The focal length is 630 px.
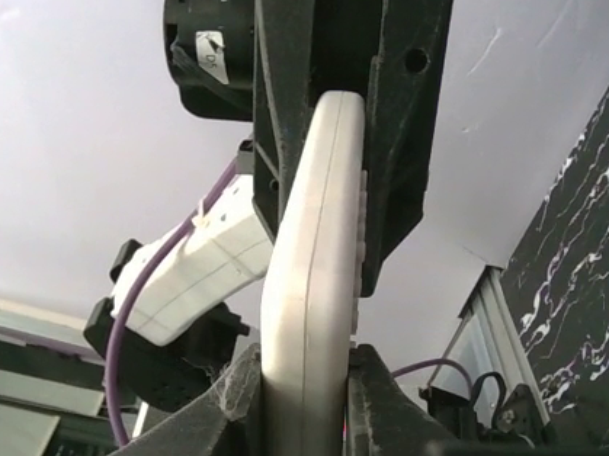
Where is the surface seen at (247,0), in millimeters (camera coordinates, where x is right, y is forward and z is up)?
(-26, 306, 106)

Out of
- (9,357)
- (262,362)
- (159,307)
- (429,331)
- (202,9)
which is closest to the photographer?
(262,362)

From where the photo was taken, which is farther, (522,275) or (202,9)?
(522,275)

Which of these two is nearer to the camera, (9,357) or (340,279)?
(340,279)

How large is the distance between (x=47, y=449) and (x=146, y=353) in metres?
2.843

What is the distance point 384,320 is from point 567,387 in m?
0.350

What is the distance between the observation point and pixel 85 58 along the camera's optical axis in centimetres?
76.1

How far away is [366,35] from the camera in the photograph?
228mm

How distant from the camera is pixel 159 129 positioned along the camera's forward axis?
79.6 centimetres

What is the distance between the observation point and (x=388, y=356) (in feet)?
3.150

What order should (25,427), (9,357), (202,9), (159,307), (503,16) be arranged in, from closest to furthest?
(202,9) → (159,307) → (503,16) → (9,357) → (25,427)

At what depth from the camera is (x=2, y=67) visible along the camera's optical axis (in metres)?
0.773

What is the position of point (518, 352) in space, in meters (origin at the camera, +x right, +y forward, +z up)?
(0.254, 0.724, -0.148)

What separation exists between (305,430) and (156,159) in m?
0.733

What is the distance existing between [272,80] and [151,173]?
0.641 m

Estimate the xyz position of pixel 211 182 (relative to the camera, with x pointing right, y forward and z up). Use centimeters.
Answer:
(-11.8, 82.6, 5.7)

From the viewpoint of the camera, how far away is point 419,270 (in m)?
0.879

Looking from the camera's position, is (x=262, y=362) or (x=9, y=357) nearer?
(x=262, y=362)

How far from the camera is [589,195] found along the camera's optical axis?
0.681 meters

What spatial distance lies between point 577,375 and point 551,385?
4.5cm

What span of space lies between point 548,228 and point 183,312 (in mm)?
484

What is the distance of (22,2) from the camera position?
0.735 meters

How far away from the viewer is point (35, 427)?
298.6cm
